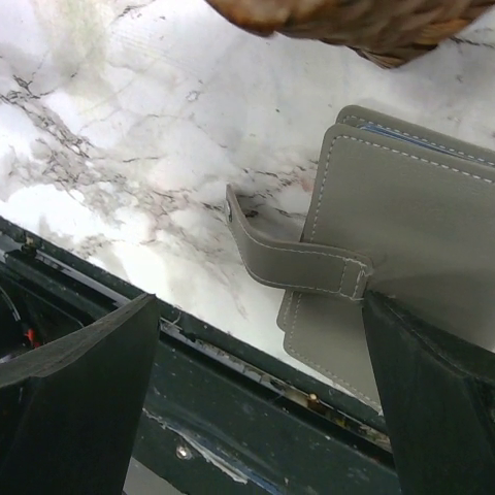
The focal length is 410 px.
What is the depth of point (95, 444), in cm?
9.5
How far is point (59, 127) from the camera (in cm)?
23.0
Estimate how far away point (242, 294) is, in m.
0.199
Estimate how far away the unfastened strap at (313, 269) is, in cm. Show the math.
Physical span ≈ 6.1 cm
Opposite edges: (227, 225), (361, 294)
Span in pixels = √((361 - 227)² + (294 - 225)²) = 151 px
Distance = focal length × physical span / span in pixels = 410 × 6.1 / 151 = 16.6 cm
